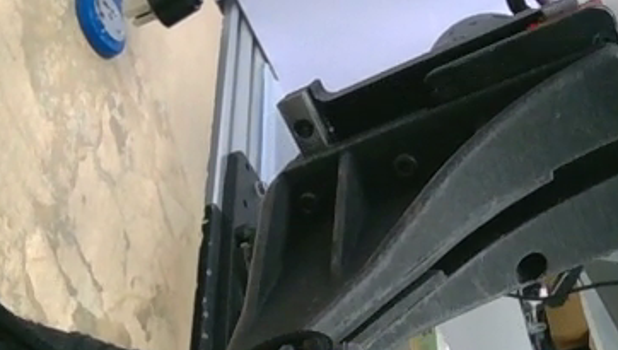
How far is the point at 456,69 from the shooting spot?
7.54 inches

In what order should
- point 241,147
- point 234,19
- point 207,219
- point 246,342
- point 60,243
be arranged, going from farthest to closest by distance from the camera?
point 234,19 > point 241,147 > point 207,219 > point 60,243 > point 246,342

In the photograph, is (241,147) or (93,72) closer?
(93,72)

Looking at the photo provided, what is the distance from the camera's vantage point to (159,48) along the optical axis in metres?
0.506

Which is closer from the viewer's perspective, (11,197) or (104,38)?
(11,197)

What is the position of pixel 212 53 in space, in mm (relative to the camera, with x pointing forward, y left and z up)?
(611, 77, 97)

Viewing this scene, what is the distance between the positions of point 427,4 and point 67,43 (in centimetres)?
39.9

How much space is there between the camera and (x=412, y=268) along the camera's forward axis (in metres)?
0.165

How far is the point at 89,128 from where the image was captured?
0.381m

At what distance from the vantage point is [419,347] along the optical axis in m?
0.902

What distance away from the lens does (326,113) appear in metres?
0.218

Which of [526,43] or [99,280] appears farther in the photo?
[99,280]

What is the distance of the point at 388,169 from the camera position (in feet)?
0.656

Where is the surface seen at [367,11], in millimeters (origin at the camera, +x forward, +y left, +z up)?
(704, -57, 153)

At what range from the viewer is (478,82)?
19.2cm

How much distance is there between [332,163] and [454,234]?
0.153 ft

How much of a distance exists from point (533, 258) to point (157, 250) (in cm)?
26.6

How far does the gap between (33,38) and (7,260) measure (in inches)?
4.73

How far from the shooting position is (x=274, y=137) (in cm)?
67.9

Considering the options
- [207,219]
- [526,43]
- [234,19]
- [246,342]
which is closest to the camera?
[246,342]

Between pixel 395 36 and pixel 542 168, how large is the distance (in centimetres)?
56.0

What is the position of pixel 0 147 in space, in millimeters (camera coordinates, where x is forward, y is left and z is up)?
(307, 124, 10)

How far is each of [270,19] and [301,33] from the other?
1.26 inches
